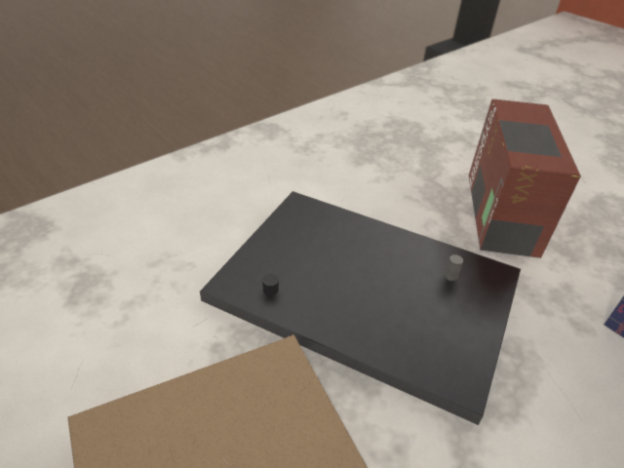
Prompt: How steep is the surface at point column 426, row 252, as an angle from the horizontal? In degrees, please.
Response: Approx. 0°.

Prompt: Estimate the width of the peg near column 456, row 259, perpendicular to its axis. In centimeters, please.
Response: Approx. 0.8 cm.

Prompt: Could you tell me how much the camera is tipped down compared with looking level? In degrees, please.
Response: Approx. 41°.

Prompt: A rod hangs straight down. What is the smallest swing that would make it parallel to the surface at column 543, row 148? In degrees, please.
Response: Approx. 90°.

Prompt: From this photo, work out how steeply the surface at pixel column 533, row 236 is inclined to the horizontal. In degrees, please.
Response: Approx. 90°.

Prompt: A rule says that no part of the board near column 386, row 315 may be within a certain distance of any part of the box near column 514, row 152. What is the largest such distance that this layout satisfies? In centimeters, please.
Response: Approx. 1.5 cm.

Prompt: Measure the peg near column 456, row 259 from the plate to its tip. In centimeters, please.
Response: Approx. 1.5 cm.

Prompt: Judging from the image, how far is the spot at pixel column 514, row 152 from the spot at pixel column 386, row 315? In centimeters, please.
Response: Approx. 13.6 cm.

